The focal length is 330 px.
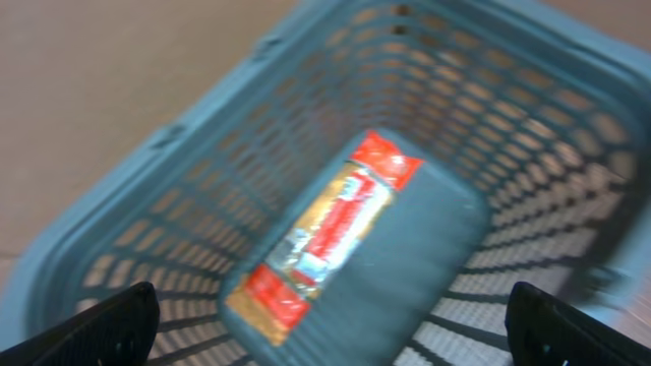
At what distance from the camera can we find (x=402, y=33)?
13.37 inches

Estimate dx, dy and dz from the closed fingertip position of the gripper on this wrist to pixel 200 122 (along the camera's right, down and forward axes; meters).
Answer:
(-0.096, -0.081, 0.159)

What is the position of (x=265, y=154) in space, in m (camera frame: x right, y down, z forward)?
(-0.064, -0.031, 0.346)

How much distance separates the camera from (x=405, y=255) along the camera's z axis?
437mm

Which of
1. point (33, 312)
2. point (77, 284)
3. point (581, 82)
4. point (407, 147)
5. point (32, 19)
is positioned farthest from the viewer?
point (407, 147)

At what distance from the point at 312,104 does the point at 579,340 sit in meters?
0.319

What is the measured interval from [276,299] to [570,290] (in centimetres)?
31.3

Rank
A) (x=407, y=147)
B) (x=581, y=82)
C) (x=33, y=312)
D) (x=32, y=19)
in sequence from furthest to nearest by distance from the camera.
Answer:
1. (x=407, y=147)
2. (x=32, y=19)
3. (x=581, y=82)
4. (x=33, y=312)

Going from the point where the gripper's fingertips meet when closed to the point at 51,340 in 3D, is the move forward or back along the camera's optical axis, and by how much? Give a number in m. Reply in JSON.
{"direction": "back", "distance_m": 0.033}

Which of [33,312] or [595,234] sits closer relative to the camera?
[33,312]

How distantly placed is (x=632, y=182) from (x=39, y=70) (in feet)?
1.772

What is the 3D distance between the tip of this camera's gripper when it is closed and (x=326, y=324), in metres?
0.348

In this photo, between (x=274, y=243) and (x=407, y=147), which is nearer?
(x=274, y=243)

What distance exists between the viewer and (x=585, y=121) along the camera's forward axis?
0.271 m

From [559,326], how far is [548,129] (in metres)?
0.298

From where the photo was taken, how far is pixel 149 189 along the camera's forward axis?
0.830ft

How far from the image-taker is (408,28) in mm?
333

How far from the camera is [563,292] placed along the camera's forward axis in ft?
0.726

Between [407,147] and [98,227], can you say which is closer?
[98,227]

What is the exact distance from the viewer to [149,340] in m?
0.091

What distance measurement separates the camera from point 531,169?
0.352 metres

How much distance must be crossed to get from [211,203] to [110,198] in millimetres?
100

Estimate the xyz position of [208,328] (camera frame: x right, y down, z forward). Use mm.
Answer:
(-140, 170, 386)

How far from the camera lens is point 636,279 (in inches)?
7.48

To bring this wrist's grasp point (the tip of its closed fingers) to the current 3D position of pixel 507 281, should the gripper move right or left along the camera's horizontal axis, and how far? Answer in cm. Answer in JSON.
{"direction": "right", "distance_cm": 16.5}

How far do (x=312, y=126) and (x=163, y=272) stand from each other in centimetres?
22.1

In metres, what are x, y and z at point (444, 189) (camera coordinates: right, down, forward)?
(0.165, 0.008, 0.466)
